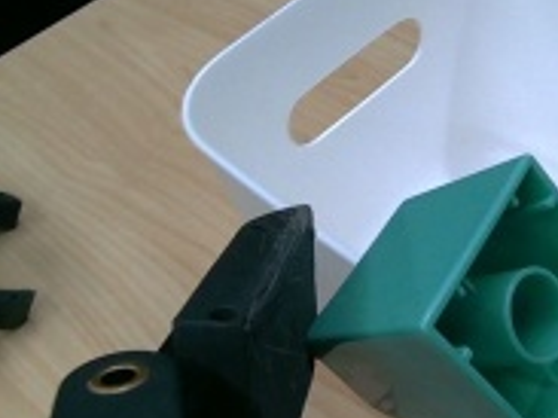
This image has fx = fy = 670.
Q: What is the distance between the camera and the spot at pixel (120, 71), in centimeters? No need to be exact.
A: It's about 54 cm away.
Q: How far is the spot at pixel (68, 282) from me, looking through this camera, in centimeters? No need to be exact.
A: The camera is 41 cm from the spot at pixel (68, 282).
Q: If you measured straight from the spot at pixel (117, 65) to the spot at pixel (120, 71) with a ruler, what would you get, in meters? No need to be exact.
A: Just about 0.01 m.
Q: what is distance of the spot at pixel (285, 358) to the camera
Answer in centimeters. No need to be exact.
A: About 9 cm.
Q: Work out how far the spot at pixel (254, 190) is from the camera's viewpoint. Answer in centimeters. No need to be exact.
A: Approximately 20 cm.
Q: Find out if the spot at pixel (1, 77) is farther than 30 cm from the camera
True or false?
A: True
